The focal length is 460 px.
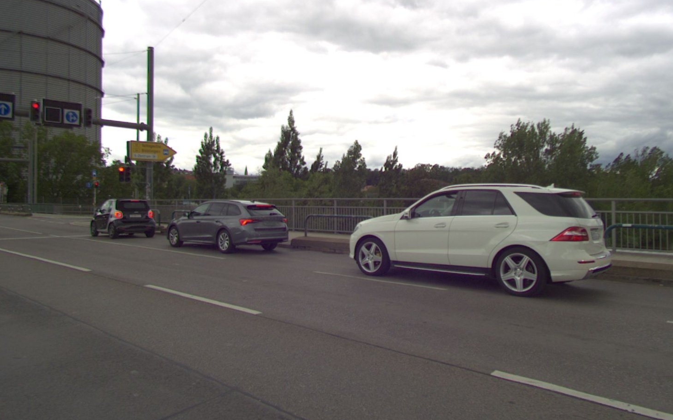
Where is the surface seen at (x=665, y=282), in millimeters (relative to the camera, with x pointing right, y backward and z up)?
(5703, -8038, -1217)

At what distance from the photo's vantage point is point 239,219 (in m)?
12.4

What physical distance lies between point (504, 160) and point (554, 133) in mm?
8047

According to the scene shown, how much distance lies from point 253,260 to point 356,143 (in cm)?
1973

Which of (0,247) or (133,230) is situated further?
(133,230)

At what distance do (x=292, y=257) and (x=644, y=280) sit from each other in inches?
306

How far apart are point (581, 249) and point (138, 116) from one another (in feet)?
148

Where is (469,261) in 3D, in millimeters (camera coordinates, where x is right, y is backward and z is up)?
(2190, -7628, -813)

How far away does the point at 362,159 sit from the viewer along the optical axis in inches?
1183

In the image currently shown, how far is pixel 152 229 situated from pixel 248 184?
8.34 meters

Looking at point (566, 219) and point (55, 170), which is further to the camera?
point (55, 170)

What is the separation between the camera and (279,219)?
12965 millimetres

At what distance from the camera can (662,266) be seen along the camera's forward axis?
8.20m

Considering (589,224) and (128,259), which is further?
(128,259)

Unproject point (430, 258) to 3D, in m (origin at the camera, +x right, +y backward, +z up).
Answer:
(1.65, -8.17, -0.82)

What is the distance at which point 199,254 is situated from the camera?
1283 centimetres

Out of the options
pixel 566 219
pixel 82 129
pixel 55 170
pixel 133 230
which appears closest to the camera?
pixel 566 219

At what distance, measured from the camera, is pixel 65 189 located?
261 feet

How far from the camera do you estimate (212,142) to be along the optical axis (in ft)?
122

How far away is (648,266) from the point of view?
8237 mm

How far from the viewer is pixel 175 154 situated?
28.2 m

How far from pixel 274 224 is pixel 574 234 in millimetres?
8082

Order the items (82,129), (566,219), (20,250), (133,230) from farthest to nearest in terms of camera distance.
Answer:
(82,129)
(133,230)
(20,250)
(566,219)
